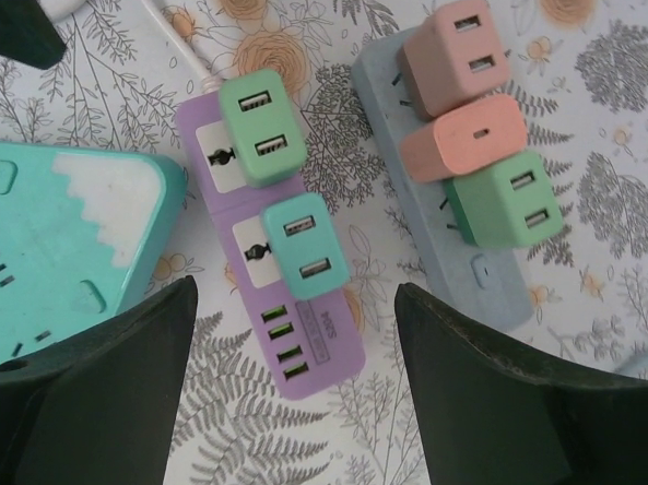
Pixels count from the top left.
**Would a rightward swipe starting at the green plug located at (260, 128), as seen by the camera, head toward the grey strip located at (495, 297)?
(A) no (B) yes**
(B) yes

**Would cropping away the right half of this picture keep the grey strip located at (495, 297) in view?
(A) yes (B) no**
(B) no

